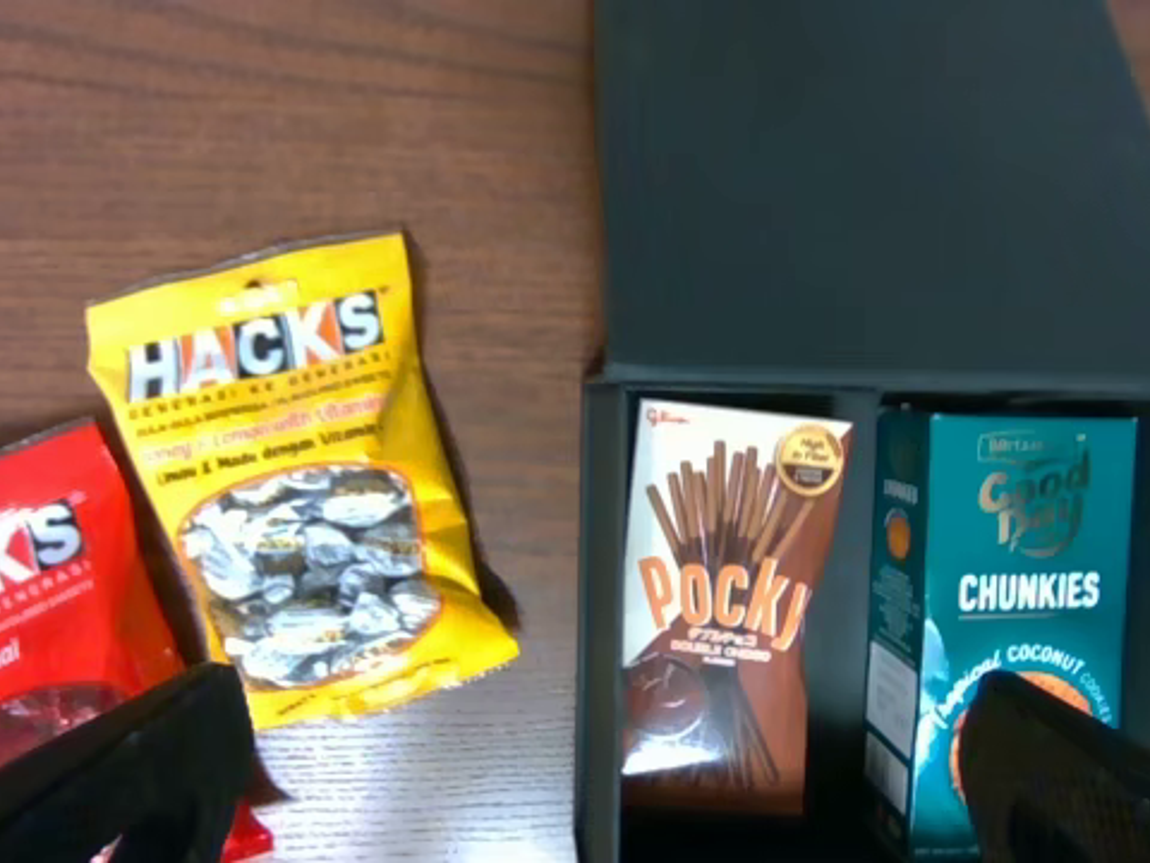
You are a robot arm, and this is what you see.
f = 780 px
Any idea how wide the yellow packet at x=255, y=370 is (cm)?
9.4 cm.

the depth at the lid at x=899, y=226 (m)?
0.243 m.

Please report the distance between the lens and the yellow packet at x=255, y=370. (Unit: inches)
10.4 in.

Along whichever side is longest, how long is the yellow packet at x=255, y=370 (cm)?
16.5 cm.

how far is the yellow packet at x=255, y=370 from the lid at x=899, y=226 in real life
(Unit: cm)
21.6 cm.

